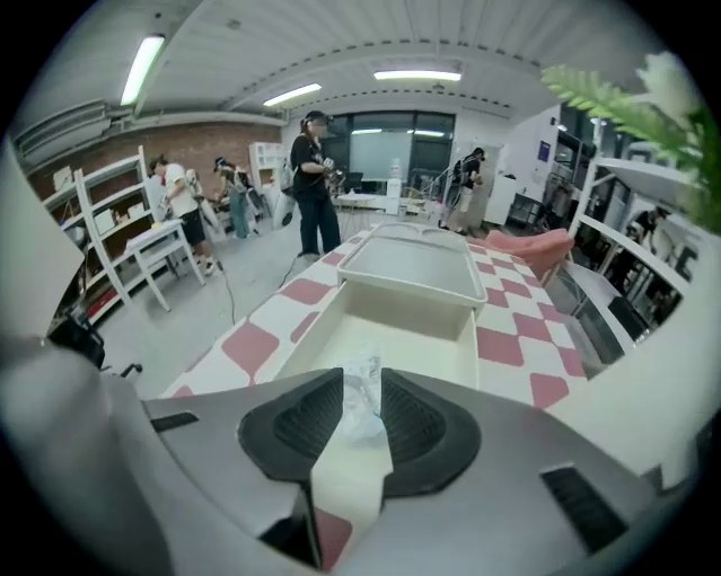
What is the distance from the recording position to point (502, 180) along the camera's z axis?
2561 mm

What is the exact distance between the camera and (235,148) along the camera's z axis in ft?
9.654

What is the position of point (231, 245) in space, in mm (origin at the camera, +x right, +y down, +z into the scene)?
(-2401, -794, 2691)

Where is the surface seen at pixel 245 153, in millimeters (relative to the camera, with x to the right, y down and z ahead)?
(-3026, -3508, 3249)

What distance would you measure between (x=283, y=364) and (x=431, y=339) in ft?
0.603

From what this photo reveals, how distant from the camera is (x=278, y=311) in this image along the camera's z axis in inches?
11.02

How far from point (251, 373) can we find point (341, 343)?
0.129 metres

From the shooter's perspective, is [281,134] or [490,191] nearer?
[490,191]

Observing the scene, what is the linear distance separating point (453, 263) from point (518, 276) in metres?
0.334

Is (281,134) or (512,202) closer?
(512,202)

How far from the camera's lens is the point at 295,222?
3.685 meters

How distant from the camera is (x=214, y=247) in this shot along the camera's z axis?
2627 mm

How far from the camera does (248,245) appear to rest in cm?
264.8

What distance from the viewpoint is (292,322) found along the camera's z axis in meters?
0.262

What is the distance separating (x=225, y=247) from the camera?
260.9 centimetres

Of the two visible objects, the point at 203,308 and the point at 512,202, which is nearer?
the point at 203,308

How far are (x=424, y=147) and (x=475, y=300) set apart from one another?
4.906m

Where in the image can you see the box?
(407, 313)
